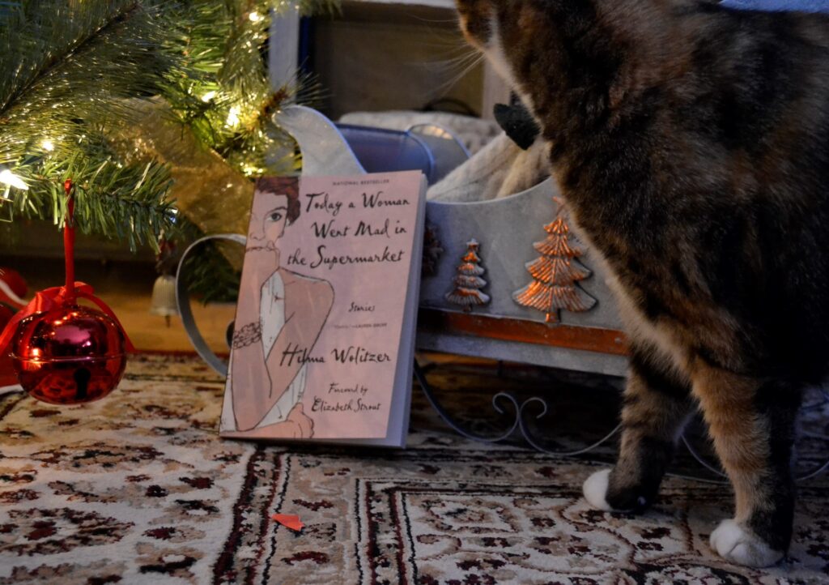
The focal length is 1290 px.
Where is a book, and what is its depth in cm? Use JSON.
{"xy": [326, 310], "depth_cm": 100.2}
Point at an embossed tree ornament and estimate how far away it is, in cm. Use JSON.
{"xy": [555, 274], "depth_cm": 98.6}
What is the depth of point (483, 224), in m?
1.019
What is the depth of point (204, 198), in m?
1.127
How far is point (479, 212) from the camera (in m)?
1.019
